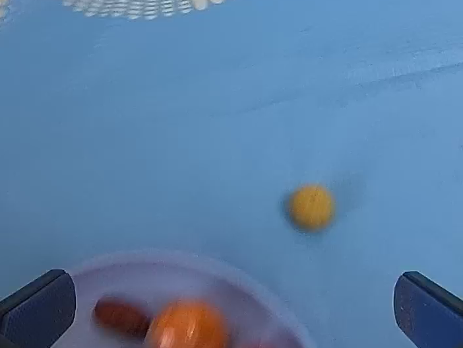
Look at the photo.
- the small yellow fruit aperture needed: 0.03 m
